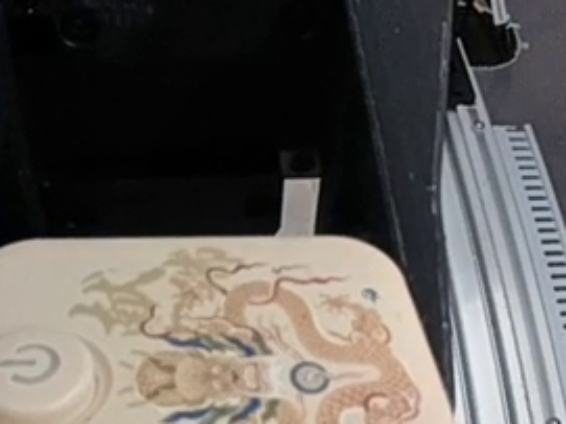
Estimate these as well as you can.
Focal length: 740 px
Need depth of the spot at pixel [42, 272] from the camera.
Approx. 79 mm

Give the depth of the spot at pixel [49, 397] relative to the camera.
Approx. 63 mm

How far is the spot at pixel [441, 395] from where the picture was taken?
Approx. 71 mm

